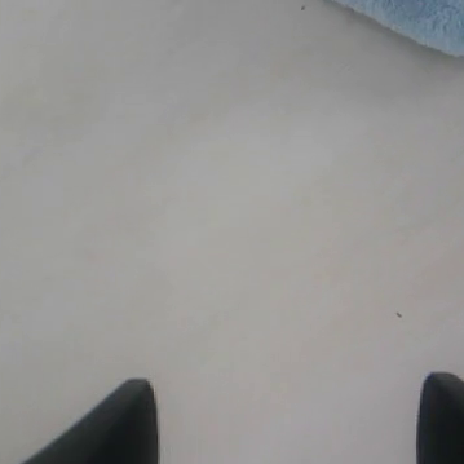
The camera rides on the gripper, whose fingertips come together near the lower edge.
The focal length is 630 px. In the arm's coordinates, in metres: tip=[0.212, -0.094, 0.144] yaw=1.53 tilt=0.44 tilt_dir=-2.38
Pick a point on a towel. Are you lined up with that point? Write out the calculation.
Towel: pixel (455, 26)
Going straight down, the gripper lands at: (410, 338)
Offset right in the image ≈ 0.016 m
Offset up in the image ≈ 0.123 m
Image right, in the arm's axes = (cos(yaw), sin(yaw)) = (cos(1.53), sin(1.53)) = (0.041, 0.999)
Image up, in the arm's axes = (-sin(yaw), cos(yaw)) = (-0.999, 0.041)
Move = offset right * image right + offset up * image up = 0.016 * (0.041, 0.999) + 0.123 * (-0.999, 0.041) = (-0.122, 0.021) m
Goal = tip + move = (0.212, -0.094) + (-0.122, 0.021) = (0.090, -0.073) m
Length of the move = sqrt((-0.122)^2 + 0.021^2) = 0.124 m
Lined up (within 0.02 m)? 0.124 >= 0.02, so no
